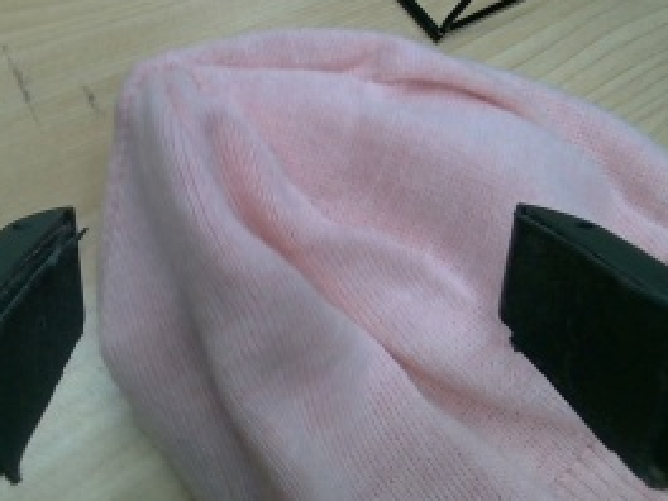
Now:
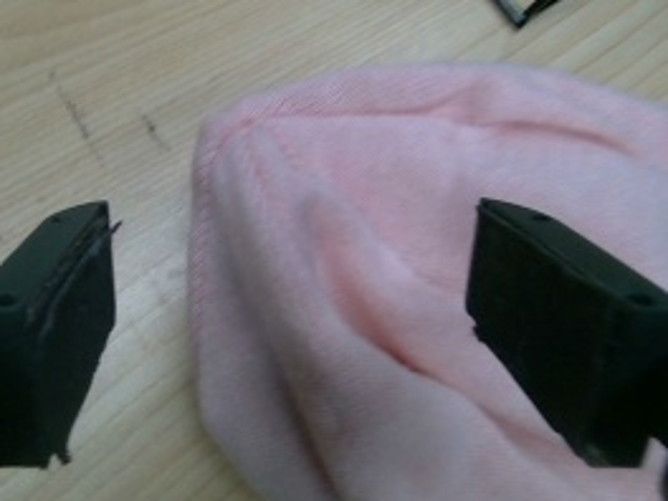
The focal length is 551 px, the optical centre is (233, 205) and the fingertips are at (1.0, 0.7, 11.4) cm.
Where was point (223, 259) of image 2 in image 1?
[138, 188]
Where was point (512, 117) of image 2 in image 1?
[412, 73]
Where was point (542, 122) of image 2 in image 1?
[440, 80]
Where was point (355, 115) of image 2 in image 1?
[272, 68]
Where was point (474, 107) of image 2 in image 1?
[380, 67]
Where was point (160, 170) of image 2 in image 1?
[95, 133]
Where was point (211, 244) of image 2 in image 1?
[127, 176]
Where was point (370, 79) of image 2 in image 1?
[285, 37]
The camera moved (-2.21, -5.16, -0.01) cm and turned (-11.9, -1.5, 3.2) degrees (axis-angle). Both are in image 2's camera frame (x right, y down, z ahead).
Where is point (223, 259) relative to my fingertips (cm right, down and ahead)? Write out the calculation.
Match in image 1: (138, 188)
Lens distortion: small
With the camera's turn undone = (138, 188) rotated by (11.9, 1.5, -3.2) degrees = (146, 77)
Parallax in y = 77 - 259 = -182 px
Pixels from centre = 77 - 205 = -128 px
Depth = (focal length * move down - pixels from centre * move ahead) / parallax = (551 * (-5.16) - (-128) * (-0.01)) / (-182) = (-2843.16 - 1.28) / (-182) = -2844.44 / (-182) = 15.6 cm
Right of the camera = (x - centre x) * depth / focal length = (223 - 233) * 15.6 / 551 = -0.3 cm
Down from the camera = (y - centre y) * depth / focal length = (259 - 205) * 15.6 / 551 = 1.5 cm
From the fingertips = (right, down, depth) - fingertips = (-0.3, 1.5, 15.6) - (1.0, 0.7, 11.4) = (-1.3, 0.8, 4.2) cm
Would the fingertips close on that exact spot? no
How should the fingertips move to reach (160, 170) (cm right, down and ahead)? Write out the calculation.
Match in image 1: (95, 133)
Lens distortion: small
With the camera's turn undone = (95, 133) rotated by (11.9, 1.5, -3.2) degrees = (97, 20)
Parallax in y = 20 - 170 = -150 px
Pixels from centre = 20 - 205 = -185 px
Depth = (focal length * move down - pixels from centre * move ahead) / parallax = (551 * (-5.16) - (-185) * (-0.01)) / (-150) = (-2843.16 - 1.85) / (-150) = -2845.01 / (-150) = 19.0 cm
Right of the camera = (x - centre x) * depth / focal length = (160 - 233) * 19.0 / 551 = -2.5 cm
Down from the camera = (y - centre y) * depth / focal length = (170 - 205) * 19.0 / 551 = -1.2 cm
From the fingertips = (right, down, depth) - fingertips = (-2.5, -1.2, 19.0) - (1.0, 0.7, 11.4) = (-3.5, -1.9, 7.6) cm
Would the fingertips close on that exact spot? no
